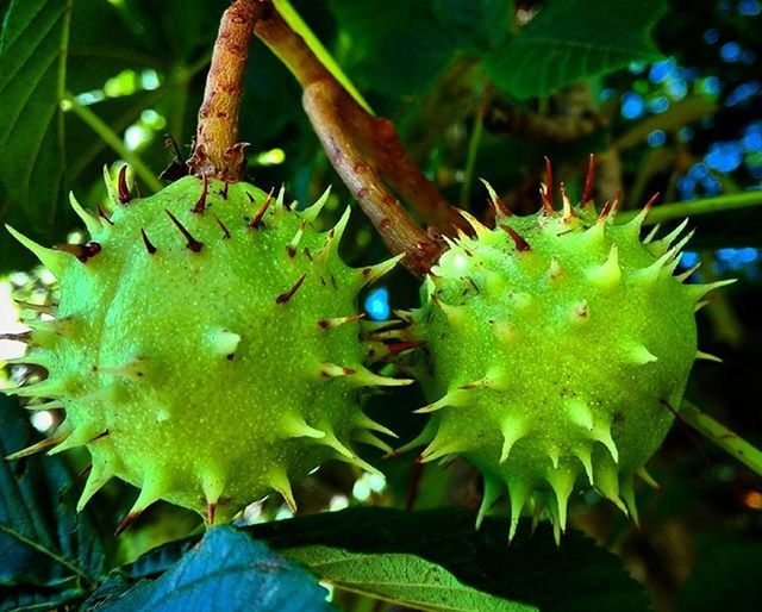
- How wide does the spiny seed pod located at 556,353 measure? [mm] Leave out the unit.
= 50
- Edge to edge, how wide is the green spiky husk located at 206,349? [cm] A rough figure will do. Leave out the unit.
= 5
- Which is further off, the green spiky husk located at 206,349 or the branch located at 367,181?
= branch
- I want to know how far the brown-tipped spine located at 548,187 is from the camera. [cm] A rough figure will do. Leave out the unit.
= 20
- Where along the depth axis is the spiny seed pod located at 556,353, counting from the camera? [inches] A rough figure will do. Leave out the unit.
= 7
